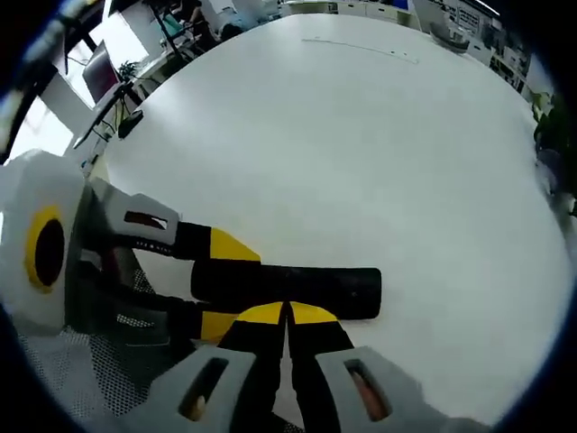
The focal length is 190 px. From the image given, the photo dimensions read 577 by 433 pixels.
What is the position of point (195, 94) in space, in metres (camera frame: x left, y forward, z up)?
(0.200, 0.314, 0.266)

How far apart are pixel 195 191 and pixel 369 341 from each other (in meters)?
0.226

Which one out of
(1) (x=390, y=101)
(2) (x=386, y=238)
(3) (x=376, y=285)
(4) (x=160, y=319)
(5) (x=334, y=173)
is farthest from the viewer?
(1) (x=390, y=101)

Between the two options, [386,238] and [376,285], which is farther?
[386,238]

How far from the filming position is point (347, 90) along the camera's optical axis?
0.214 m

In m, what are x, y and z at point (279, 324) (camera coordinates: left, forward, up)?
(0.004, 0.079, -0.050)

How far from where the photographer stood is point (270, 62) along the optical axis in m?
0.297

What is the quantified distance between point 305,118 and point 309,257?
16.0 centimetres

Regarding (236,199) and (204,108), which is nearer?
(236,199)

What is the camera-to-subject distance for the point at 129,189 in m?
0.245

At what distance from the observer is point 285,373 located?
114mm

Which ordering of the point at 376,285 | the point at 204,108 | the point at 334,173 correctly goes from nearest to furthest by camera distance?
the point at 376,285
the point at 334,173
the point at 204,108

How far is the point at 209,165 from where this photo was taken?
0.687 feet

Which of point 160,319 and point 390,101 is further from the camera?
point 390,101

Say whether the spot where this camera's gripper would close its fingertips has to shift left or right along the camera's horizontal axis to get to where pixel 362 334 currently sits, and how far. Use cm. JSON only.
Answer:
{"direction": "right", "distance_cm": 4.5}

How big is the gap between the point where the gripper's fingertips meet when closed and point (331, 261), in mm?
34

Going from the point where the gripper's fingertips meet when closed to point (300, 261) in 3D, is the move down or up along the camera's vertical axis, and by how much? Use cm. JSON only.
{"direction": "up", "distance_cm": 2.1}

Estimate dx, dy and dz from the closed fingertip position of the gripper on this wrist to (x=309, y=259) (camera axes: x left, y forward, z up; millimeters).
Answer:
(-6, 19, 22)

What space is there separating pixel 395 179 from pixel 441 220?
5.9cm

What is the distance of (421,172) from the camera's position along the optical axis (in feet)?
0.495

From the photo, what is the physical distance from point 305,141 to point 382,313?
0.179m

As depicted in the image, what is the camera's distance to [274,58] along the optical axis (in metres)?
0.305

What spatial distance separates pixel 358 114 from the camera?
19.3cm

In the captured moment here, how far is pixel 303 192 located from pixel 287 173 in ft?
0.089

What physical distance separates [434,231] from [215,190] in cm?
21.8

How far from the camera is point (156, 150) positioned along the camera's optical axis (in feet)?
0.862

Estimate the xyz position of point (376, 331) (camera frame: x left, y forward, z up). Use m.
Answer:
(-0.067, 0.114, -0.087)
